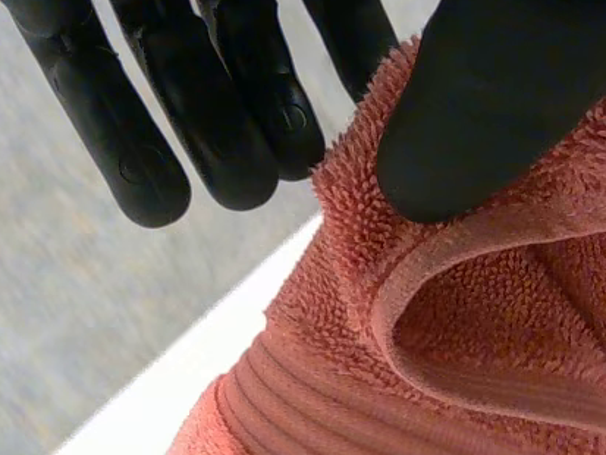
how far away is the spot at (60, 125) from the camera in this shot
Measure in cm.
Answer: ~65.4 centimetres
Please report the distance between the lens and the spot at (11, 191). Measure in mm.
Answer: ~648 millimetres
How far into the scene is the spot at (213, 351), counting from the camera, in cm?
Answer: ~65.5 centimetres
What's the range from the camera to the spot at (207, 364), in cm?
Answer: ~64.0 centimetres
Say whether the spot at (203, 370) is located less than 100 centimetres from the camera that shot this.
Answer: yes
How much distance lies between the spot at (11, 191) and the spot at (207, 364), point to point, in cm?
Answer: ~29.5 centimetres
